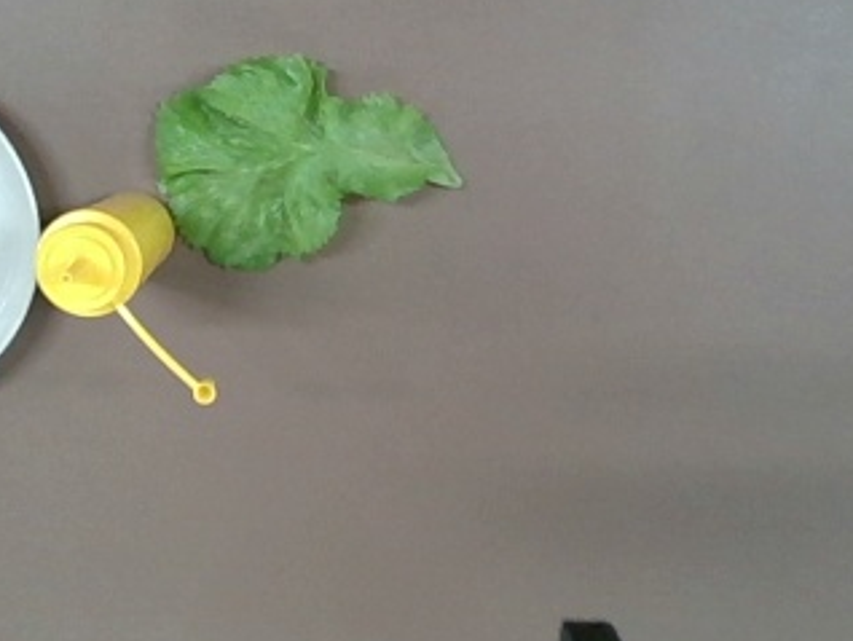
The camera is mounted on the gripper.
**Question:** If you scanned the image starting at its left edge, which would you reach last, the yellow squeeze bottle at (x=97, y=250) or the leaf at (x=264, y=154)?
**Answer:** The leaf.

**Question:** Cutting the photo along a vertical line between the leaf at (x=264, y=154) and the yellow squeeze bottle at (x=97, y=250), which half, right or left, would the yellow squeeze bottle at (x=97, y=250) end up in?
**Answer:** Left.

